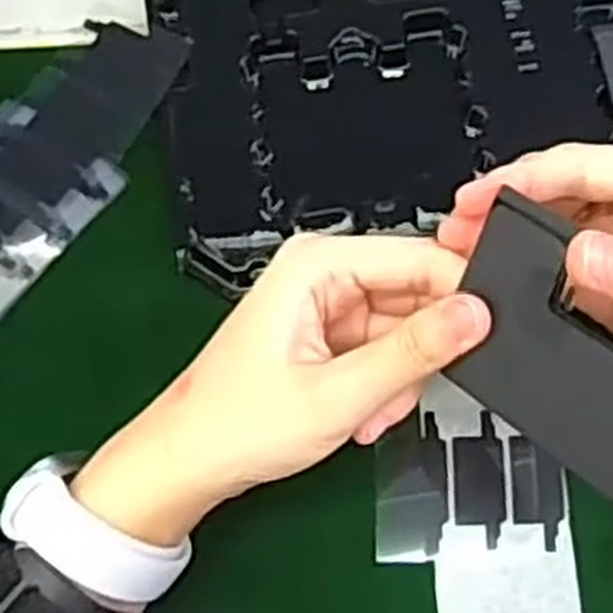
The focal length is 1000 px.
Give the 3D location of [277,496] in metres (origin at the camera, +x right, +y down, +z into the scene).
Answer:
(-0.010, 0.069, 0.369)

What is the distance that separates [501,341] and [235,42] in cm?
19.4

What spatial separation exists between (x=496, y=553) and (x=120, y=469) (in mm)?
141

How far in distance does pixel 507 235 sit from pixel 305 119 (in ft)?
0.52

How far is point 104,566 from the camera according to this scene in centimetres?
31.9

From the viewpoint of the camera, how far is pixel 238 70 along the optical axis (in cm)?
41.1

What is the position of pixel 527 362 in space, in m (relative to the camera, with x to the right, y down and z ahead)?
(0.063, 0.016, 0.282)

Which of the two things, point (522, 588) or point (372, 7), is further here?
point (372, 7)

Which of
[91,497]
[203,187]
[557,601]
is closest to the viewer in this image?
[91,497]

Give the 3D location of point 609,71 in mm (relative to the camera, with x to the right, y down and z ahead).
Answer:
(127, -98, 405)

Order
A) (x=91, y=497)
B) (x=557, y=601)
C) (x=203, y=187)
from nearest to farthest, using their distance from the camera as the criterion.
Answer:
1. (x=91, y=497)
2. (x=557, y=601)
3. (x=203, y=187)

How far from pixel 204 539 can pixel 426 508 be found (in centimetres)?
8.1

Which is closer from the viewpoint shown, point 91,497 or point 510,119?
point 91,497

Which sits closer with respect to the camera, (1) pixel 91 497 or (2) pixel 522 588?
(1) pixel 91 497

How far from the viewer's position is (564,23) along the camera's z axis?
1.342 ft

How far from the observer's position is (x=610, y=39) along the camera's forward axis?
1.343 feet

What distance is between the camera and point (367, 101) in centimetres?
42.4

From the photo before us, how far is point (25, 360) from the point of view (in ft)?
1.33

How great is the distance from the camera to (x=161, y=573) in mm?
332

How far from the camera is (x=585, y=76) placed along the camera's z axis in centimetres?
40.2

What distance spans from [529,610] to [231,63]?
243mm

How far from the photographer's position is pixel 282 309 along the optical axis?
30.8cm

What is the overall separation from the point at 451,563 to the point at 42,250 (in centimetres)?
20.3
